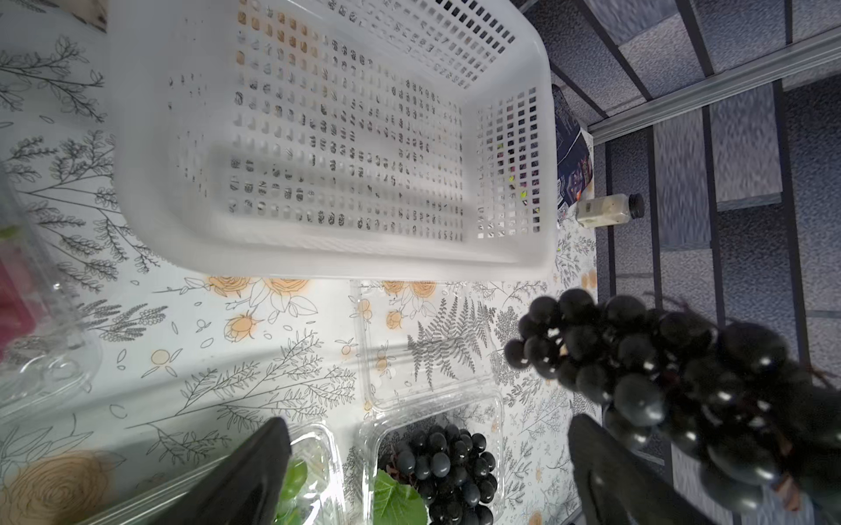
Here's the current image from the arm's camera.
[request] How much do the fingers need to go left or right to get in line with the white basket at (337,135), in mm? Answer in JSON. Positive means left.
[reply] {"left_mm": 79}
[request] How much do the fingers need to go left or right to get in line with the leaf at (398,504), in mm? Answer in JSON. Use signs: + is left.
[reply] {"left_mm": 25}
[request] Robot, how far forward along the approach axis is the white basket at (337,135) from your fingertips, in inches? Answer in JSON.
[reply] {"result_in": 8.8}
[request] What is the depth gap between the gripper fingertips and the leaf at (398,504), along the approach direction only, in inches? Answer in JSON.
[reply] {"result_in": 3.5}
